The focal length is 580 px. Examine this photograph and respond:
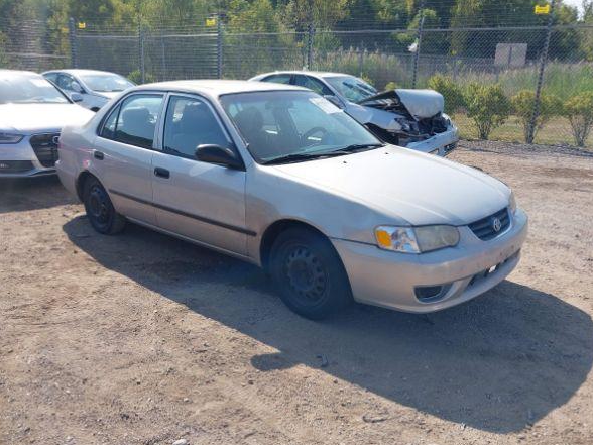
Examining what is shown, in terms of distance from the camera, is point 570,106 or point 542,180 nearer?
point 542,180

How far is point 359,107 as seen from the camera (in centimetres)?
929

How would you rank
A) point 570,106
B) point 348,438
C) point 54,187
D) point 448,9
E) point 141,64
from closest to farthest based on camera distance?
1. point 348,438
2. point 54,187
3. point 570,106
4. point 141,64
5. point 448,9

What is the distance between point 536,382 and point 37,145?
644cm

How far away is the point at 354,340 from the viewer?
3885mm

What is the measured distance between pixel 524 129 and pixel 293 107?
29.5ft

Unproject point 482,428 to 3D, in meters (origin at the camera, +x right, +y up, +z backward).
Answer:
(0.97, -1.07, -2.98)

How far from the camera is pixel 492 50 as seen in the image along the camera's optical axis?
37.3 m

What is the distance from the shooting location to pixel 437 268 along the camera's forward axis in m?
3.54

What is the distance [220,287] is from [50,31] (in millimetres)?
29053

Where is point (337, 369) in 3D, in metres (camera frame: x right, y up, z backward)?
(0.25, -0.91, -3.55)

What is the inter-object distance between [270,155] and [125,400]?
2041 millimetres

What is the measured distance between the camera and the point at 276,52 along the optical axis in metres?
19.3

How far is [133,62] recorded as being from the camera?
72.8ft

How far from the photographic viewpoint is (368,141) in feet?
16.5

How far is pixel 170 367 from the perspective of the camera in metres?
3.57

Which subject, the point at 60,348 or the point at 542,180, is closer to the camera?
the point at 60,348

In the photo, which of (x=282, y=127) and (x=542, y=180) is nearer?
(x=282, y=127)

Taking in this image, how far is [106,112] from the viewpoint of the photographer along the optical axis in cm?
569

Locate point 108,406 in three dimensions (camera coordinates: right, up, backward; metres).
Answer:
(-1.04, -1.01, -3.20)

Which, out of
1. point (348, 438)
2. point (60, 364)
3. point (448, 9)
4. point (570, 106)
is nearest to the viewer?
point (348, 438)

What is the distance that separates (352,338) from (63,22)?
1304 inches

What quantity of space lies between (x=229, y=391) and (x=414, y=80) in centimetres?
1122
